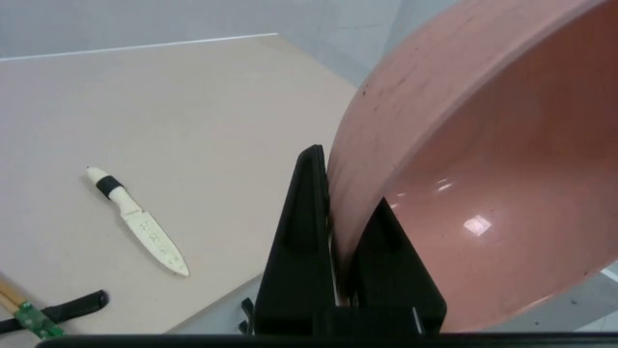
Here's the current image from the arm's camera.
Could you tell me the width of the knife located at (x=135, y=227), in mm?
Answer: 25 mm.
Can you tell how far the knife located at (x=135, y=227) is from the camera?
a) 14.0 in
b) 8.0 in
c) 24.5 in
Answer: a) 14.0 in
